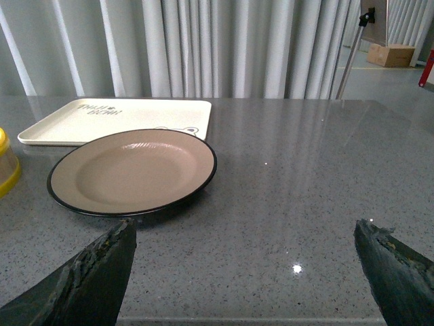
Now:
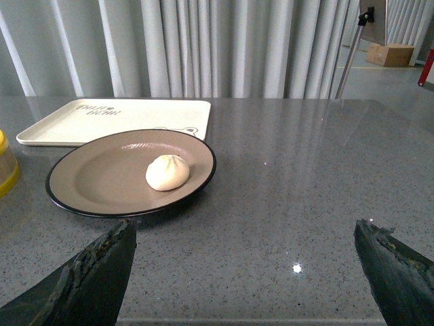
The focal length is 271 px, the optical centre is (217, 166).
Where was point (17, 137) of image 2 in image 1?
[19, 136]
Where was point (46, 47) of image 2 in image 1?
[47, 46]
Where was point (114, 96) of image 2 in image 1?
[115, 96]
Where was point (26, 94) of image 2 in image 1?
[27, 94]
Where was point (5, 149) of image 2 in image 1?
[6, 149]
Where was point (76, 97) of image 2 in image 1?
[77, 97]
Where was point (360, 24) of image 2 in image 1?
[361, 25]
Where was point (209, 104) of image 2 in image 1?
[209, 104]
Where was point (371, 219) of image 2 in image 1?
[371, 219]
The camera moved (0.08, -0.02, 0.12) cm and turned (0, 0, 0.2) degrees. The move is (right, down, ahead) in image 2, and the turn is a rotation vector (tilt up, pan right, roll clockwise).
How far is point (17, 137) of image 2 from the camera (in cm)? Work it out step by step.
In image 1: (19, 136)
Lens distortion: small
Corrected for the turn = (19, 136) rotated by (0, 0, -0.2) degrees = (19, 137)
Parallax in x = 19 - 17 = 2 px, too small to triangulate
Depth ≈ 52.3 cm
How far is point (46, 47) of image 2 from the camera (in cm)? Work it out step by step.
In image 1: (47, 46)
Lens distortion: small
Corrected for the turn = (47, 46) rotated by (0, 0, -0.2) degrees = (47, 47)
Parallax in x = 47 - 46 = 1 px, too small to triangulate
Depth ≈ 75.6 cm
